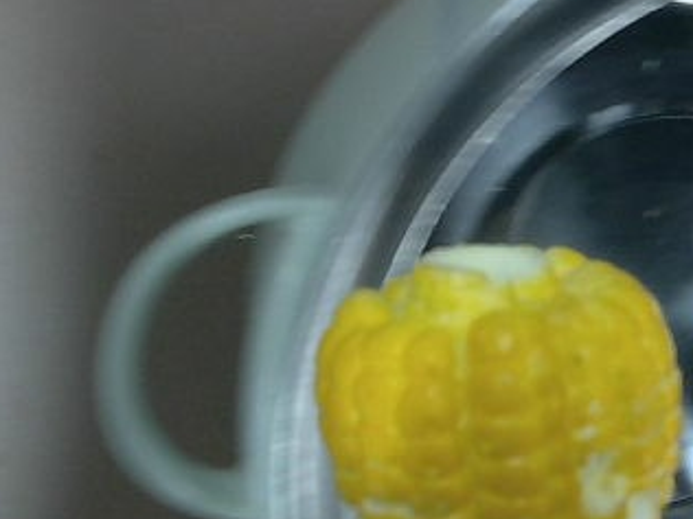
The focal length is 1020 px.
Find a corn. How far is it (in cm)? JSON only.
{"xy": [498, 390], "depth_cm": 12.9}
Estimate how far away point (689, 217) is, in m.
0.323
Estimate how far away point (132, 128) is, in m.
0.320
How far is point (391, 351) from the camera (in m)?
0.134
